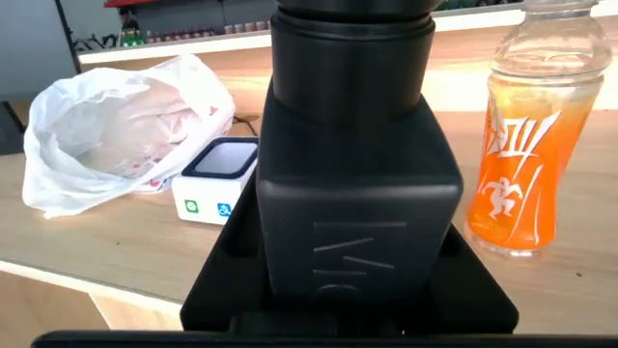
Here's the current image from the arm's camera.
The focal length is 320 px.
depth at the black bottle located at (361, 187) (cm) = 5
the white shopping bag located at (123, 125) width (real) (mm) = 315
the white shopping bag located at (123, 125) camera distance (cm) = 65
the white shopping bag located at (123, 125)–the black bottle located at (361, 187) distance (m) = 0.72
